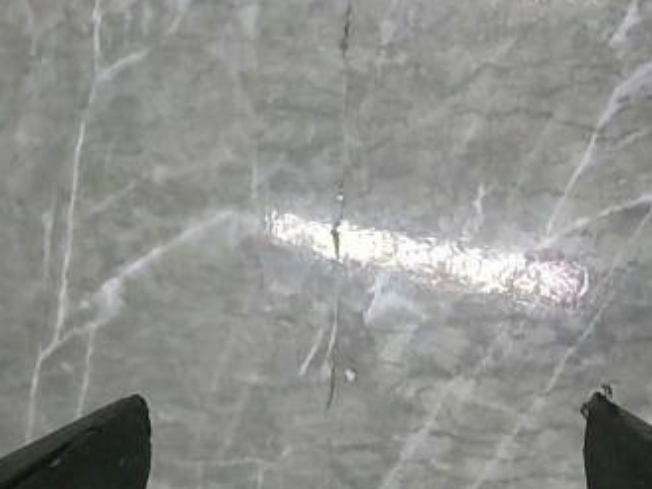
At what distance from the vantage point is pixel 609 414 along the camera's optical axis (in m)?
0.127

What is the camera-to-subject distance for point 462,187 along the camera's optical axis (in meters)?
0.261

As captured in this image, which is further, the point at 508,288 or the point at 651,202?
the point at 508,288

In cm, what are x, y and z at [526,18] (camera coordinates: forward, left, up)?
(23.8, -6.1, 6.8)

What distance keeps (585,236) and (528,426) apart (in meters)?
0.074

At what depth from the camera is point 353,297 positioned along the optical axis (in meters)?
0.294

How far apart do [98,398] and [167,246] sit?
98 millimetres

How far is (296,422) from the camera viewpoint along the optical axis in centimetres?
32.3

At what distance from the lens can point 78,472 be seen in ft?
0.383

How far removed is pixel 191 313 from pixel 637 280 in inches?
7.24

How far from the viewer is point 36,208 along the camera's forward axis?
0.365m

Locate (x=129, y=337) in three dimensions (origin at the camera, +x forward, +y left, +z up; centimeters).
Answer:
(35.8, 8.8, -4.3)

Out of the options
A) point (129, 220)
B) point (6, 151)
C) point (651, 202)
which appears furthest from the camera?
point (6, 151)

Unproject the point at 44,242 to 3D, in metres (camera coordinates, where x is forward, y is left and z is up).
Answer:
(0.368, 0.128, 0.000)

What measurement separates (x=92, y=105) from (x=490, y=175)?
6.72 inches

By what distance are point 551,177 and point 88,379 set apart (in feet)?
0.802

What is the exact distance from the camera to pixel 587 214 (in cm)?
24.3

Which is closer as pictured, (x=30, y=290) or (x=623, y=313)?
(x=623, y=313)

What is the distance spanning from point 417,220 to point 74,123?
0.516 feet

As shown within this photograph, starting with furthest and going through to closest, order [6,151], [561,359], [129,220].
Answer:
1. [6,151]
2. [129,220]
3. [561,359]

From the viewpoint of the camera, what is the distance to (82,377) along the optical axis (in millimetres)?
381

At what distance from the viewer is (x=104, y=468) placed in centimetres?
12.6

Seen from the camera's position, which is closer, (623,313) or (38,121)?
(623,313)
